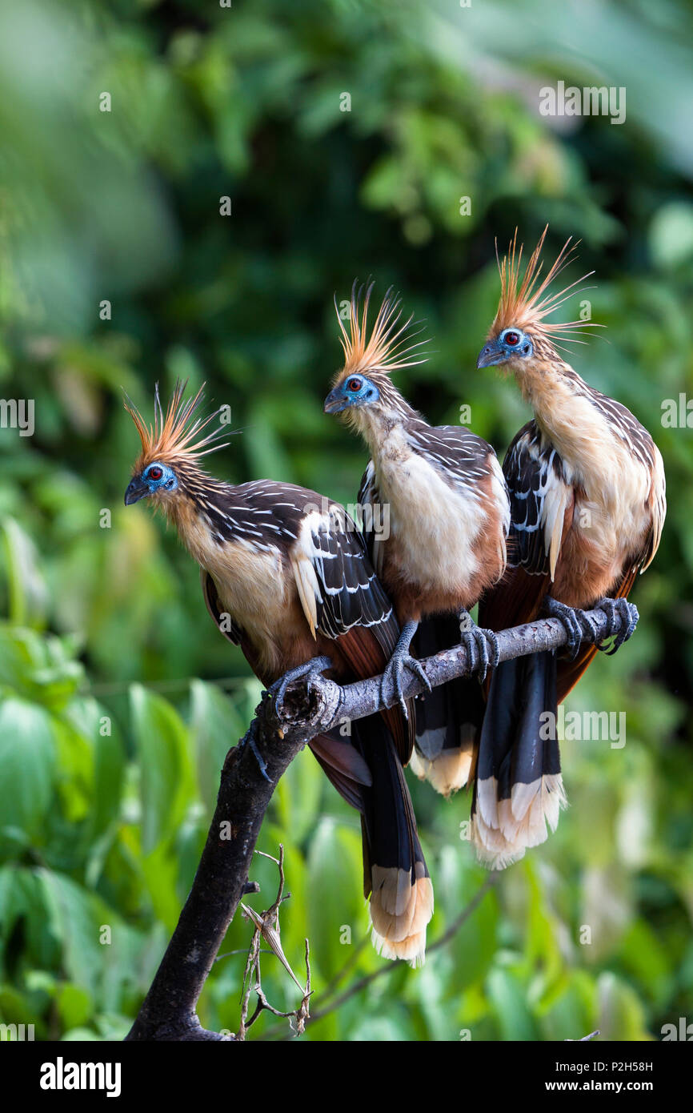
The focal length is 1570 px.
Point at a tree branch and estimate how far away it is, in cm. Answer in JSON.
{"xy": [253, 807], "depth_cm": 150.4}
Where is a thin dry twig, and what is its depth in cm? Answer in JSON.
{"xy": [276, 948], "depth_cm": 147.0}
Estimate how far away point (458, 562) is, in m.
1.507
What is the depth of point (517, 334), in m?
1.533
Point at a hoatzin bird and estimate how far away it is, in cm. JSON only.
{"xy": [553, 548], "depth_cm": 162.0}
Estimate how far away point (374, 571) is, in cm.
159.3
